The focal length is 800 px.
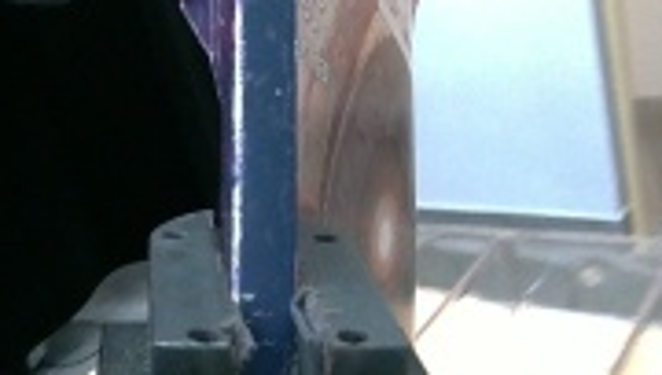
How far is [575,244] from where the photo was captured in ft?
1.336

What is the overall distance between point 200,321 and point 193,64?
1.622 m

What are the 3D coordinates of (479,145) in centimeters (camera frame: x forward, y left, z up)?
(173.4, -29.2, 8.4)

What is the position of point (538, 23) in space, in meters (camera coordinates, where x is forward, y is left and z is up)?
(1.554, -0.360, 0.292)

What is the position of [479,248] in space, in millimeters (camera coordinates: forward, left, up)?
(427, -73, -31)

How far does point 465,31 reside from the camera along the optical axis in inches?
64.34

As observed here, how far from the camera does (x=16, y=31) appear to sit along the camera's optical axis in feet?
4.867

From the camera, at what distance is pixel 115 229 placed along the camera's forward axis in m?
1.717

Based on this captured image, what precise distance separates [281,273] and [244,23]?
0.029m

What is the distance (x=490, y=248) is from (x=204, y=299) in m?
0.349

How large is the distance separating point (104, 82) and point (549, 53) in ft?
2.815

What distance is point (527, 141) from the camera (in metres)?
1.671

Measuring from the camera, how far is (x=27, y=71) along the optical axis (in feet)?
4.958

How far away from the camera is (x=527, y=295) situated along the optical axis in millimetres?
424

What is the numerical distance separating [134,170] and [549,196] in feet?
2.801

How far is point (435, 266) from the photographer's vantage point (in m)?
0.437

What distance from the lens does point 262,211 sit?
0.090 meters

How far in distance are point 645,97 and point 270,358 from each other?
1547 mm
